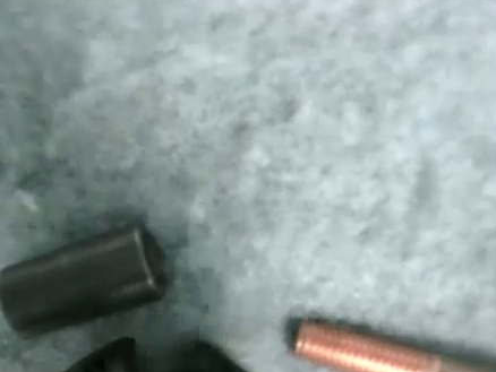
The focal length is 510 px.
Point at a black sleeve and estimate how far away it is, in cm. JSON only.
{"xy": [82, 278], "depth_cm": 12.7}
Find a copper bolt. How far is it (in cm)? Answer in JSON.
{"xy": [402, 362], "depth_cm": 12.4}
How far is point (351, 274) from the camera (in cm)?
13.1
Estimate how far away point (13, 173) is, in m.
0.140
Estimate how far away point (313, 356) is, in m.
0.129
